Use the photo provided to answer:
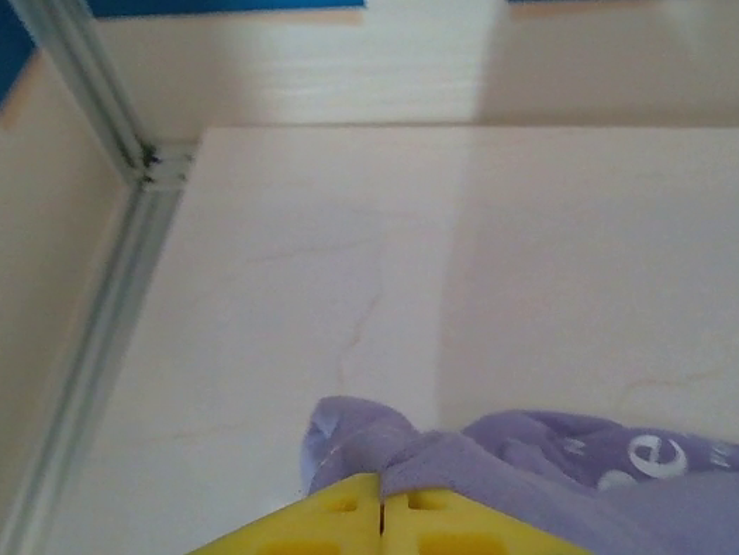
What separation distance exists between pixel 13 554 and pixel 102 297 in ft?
0.73

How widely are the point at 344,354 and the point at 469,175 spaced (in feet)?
0.73

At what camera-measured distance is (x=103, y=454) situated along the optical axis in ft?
1.32

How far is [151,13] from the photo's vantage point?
50.6cm

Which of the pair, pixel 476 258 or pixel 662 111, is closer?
pixel 476 258

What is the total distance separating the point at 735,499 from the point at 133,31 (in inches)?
23.84

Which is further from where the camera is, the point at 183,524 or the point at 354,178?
the point at 354,178

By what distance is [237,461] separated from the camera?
0.40m

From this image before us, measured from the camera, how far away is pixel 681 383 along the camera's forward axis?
405 millimetres

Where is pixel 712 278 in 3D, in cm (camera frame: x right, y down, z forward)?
(28.7, 0.1, 45.7)

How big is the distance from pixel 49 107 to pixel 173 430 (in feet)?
1.02

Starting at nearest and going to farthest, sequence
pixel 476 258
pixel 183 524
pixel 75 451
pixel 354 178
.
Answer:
pixel 183 524 → pixel 75 451 → pixel 476 258 → pixel 354 178

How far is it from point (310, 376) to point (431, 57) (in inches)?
12.62

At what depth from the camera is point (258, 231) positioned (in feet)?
1.70

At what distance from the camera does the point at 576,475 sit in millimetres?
353

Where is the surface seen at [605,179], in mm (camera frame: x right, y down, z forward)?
(225, -93, 527)

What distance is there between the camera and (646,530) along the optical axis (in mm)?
323

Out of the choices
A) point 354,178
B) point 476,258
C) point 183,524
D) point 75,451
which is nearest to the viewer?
point 183,524

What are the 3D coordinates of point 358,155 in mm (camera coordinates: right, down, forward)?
(-11, -123, 568)

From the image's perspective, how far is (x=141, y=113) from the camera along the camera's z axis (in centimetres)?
59.5

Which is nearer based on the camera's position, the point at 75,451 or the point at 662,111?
the point at 75,451

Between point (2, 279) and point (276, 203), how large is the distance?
235 mm

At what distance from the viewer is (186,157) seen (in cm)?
60.9
